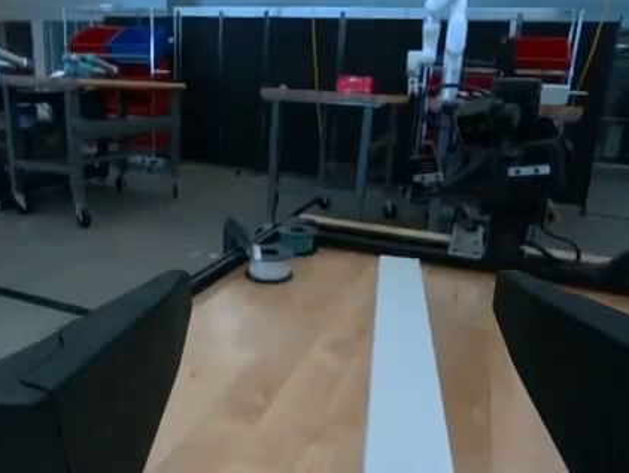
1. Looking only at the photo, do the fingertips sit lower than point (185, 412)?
No.
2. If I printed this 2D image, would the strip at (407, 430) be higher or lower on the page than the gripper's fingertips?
The strip at (407, 430) is lower in the 2D image.
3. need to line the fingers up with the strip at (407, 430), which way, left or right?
I'd say right.
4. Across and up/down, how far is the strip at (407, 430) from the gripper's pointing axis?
Move 61 millimeters right and 206 millimeters down.
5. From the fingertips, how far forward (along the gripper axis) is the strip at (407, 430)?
I'd say 169 millimeters.
